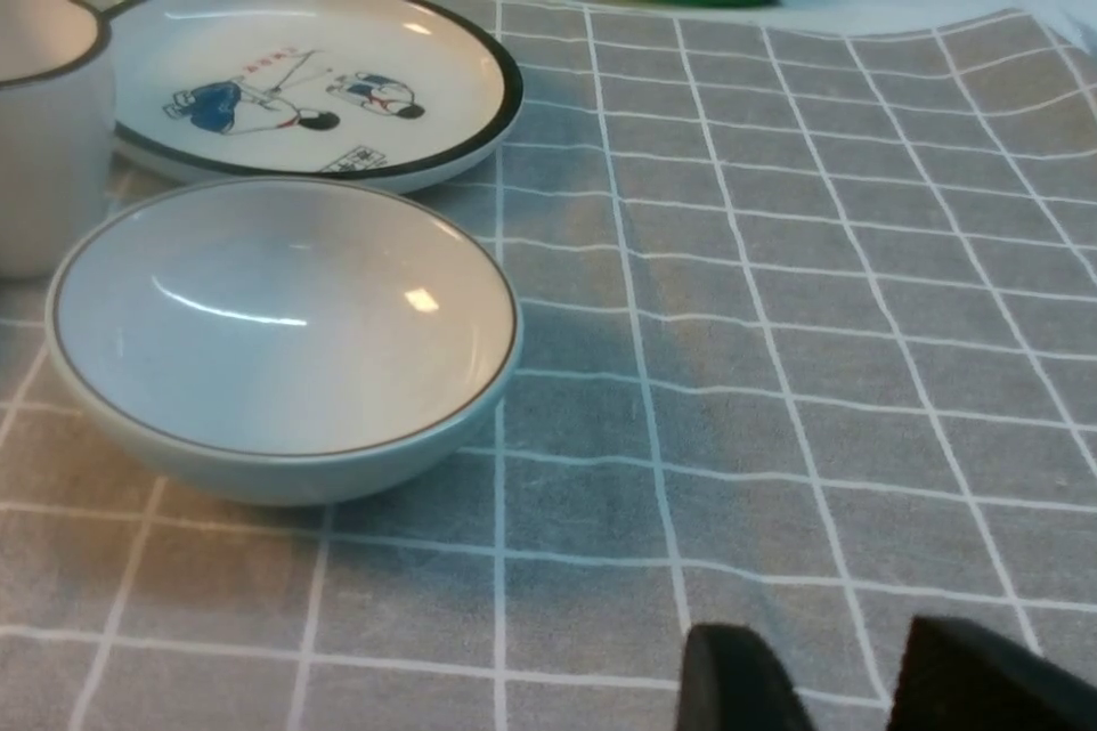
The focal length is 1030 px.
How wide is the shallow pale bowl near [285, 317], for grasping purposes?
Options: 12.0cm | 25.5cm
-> 12.0cm
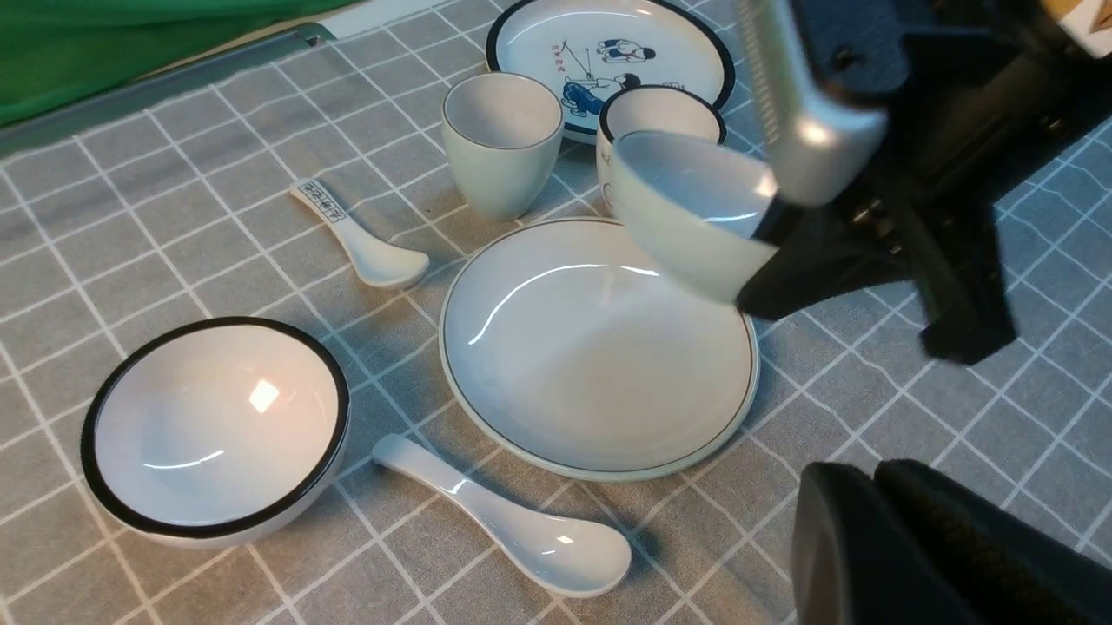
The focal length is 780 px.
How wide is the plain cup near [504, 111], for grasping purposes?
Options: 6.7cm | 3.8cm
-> 6.7cm
